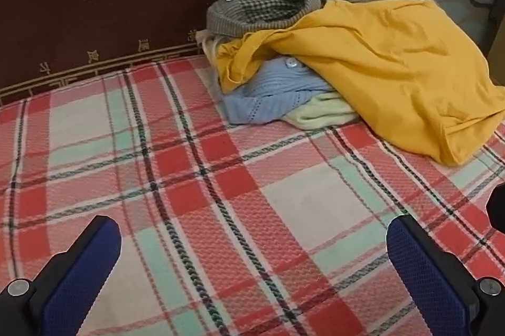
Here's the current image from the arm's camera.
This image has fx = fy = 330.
How broad is the light blue knit (inches)?
=> About 2.3in.
Which is nearest the camera out of the yellow garment seen at (412,74) and the bedspread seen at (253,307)?
=> The bedspread.
Longest side of the light blue knit — how long (inches)?
=> About 4.1in.
Estimate depth: the dark brown headboard. I need it in inches.
=> About 13.1in.
Checking: how far is the light blue knit from my camera right now (inches)?
=> About 13.6in.
